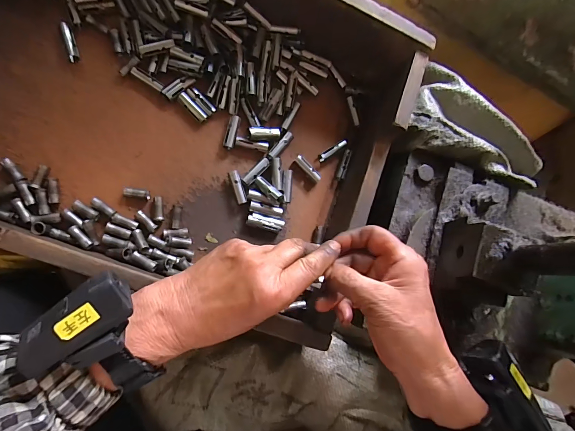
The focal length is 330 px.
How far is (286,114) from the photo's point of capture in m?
0.373

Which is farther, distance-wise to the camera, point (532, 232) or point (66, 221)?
point (532, 232)

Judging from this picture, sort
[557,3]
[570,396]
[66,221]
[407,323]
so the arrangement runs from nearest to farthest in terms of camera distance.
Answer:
1. [407,323]
2. [66,221]
3. [557,3]
4. [570,396]

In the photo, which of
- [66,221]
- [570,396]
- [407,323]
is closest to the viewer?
[407,323]

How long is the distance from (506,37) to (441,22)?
86 mm

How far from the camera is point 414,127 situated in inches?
14.96

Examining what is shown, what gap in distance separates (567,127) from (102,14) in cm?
69.1

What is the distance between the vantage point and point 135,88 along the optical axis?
0.334 meters

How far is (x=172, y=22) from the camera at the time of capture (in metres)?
0.339

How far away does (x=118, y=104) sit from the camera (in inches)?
13.00

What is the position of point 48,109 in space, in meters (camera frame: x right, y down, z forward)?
(-0.242, -0.108, 0.311)

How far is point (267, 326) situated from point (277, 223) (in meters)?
0.108

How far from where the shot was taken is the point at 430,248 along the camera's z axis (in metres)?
0.356

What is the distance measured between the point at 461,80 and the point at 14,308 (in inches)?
20.04

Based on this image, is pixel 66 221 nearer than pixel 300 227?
Yes

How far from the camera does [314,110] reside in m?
0.391

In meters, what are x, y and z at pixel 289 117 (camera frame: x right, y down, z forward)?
(0.002, -0.113, 0.375)

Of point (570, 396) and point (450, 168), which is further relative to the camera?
point (570, 396)

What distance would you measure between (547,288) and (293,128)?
326mm

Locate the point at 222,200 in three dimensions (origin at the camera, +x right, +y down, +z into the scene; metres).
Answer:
(-0.072, -0.016, 0.353)

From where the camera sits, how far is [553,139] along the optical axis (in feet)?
1.938

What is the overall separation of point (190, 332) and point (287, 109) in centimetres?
25.9

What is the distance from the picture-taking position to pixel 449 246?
337mm
